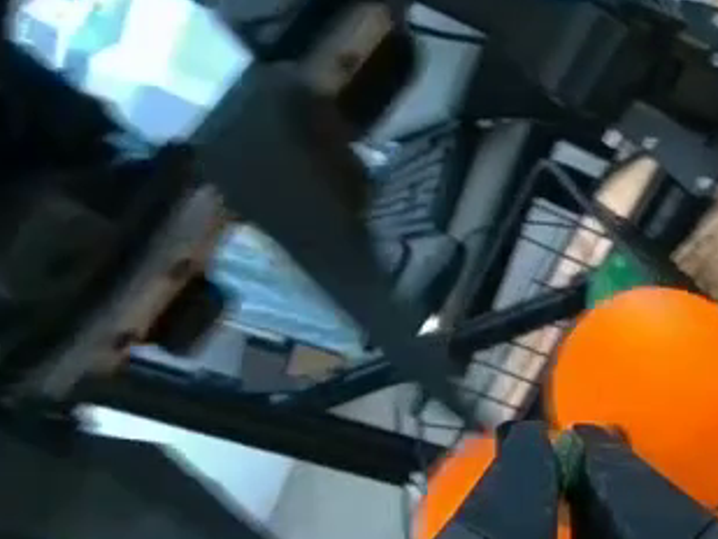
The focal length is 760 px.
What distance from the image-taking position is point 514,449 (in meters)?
0.09

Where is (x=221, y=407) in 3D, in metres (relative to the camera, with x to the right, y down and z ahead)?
(-0.099, 0.105, 0.585)

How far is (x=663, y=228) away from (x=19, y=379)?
474 millimetres

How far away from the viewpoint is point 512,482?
0.265 ft

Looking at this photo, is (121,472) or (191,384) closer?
(121,472)

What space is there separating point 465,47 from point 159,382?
461 mm

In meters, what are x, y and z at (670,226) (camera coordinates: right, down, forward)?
(0.232, -0.033, 0.534)

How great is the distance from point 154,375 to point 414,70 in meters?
0.43

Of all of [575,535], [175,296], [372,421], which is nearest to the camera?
[575,535]

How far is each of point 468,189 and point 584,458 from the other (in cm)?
83.5

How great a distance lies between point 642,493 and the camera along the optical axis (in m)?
0.07

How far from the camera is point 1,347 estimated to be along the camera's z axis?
167 mm

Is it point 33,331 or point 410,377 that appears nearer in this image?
point 410,377

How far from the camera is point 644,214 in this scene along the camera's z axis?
22.57 inches

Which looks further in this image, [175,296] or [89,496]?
[175,296]

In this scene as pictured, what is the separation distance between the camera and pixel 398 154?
1205 mm

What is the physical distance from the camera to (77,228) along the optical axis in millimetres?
164

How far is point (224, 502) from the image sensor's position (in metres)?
0.17

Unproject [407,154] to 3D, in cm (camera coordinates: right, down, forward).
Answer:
(7.8, -17.1, 114.8)

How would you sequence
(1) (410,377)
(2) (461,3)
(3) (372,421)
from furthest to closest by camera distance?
(3) (372,421) > (2) (461,3) > (1) (410,377)

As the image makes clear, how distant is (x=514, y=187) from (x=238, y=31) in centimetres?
69.0

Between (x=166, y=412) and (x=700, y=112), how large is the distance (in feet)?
1.45

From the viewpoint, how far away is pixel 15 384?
0.17 meters
